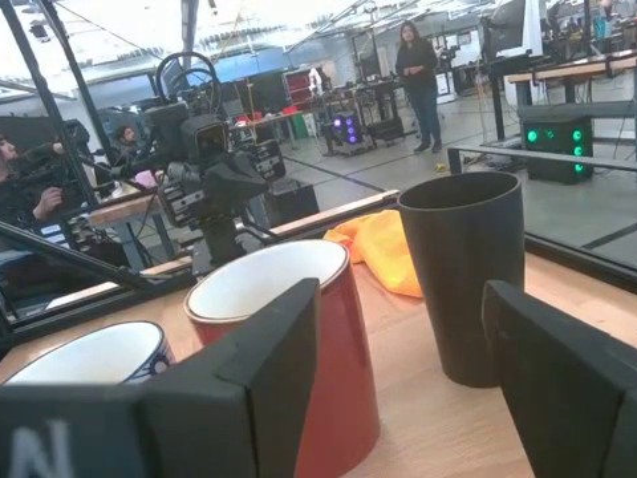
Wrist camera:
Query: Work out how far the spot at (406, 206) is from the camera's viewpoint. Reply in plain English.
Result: 27cm, roughly.
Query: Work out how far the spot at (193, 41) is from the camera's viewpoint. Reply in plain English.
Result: 413cm, roughly.
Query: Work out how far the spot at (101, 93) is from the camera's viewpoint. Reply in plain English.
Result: 387cm, roughly.
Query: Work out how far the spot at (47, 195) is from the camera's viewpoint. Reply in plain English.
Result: 215cm, roughly.
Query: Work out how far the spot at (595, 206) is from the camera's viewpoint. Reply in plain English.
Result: 287cm, roughly.
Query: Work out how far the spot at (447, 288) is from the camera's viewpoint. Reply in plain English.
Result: 27cm, roughly.
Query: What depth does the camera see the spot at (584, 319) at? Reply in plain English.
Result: Depth: 39cm.
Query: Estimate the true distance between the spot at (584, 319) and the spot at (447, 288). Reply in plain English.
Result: About 21cm, straight-line.
